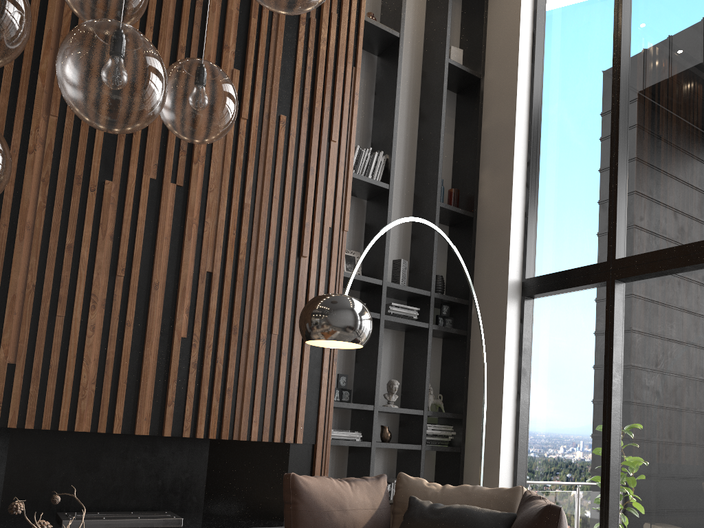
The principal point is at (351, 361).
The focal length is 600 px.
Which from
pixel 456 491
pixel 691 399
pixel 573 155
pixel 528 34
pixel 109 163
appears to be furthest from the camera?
pixel 528 34

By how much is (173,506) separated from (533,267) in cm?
352

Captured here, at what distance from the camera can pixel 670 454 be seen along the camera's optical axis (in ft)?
13.2

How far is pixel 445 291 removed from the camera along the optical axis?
571 centimetres

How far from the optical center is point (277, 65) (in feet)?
14.1

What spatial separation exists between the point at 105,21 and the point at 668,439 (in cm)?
403

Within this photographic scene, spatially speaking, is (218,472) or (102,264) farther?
(218,472)

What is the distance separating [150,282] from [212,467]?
1407 mm

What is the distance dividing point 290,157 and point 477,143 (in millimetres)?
2114

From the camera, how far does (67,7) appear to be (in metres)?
3.57

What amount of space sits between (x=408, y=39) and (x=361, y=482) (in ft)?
14.3

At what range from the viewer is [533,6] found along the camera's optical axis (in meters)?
5.46

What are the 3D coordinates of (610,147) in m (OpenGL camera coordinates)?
(1.97, 1.64, -4.59)

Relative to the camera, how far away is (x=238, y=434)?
4018 mm

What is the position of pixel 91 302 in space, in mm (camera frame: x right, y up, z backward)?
(-1538, 354, -3557)

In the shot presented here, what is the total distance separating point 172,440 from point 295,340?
111 centimetres

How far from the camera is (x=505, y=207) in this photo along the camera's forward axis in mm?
5231

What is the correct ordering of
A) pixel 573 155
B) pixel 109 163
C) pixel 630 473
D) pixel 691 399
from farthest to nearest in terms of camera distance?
pixel 573 155, pixel 630 473, pixel 691 399, pixel 109 163

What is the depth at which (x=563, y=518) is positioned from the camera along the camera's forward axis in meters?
2.48

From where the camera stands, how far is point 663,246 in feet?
13.9

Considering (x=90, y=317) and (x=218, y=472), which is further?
(x=218, y=472)

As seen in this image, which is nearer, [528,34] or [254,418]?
[254,418]

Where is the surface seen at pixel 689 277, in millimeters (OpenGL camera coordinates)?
(2276, 571, -4062)
